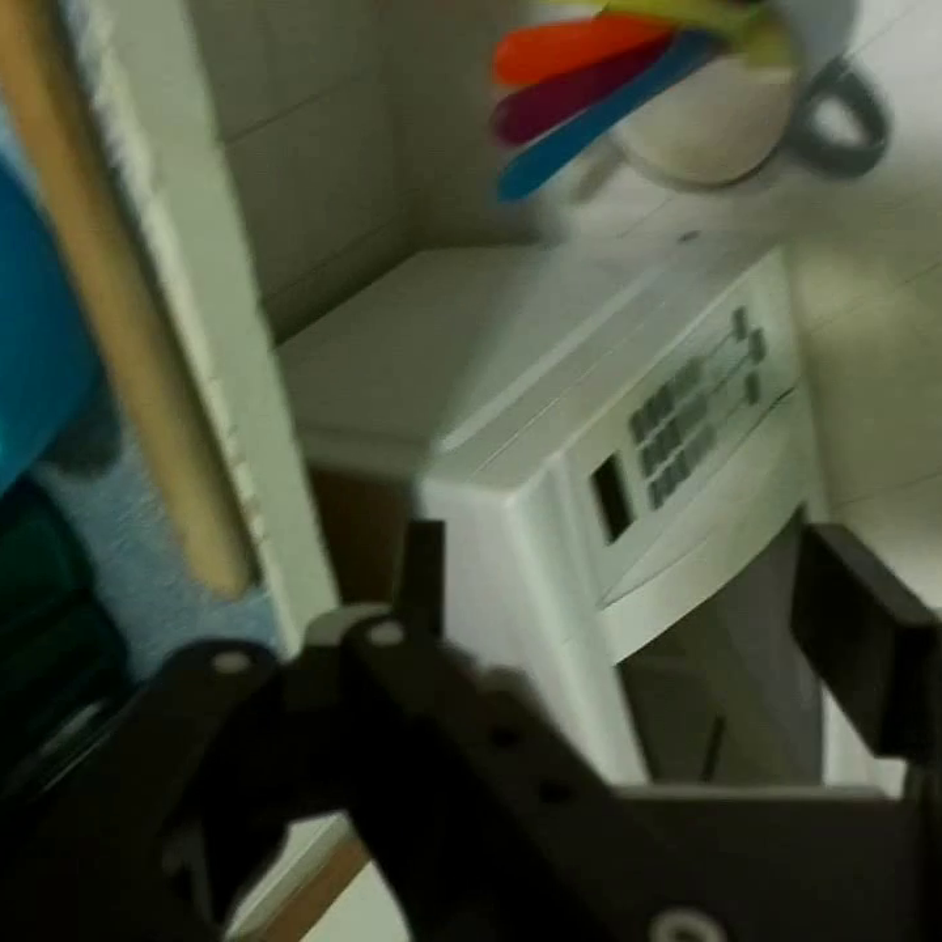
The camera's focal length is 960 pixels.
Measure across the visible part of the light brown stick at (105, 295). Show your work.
True size ≈ 1.8 cm
Edges: (82, 305), (147, 279)
Apparent size = √((147 − 82)² + (305 − 279)²) = 70 px
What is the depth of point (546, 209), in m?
0.624
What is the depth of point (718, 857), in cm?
8.8
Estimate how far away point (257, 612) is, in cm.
33.2
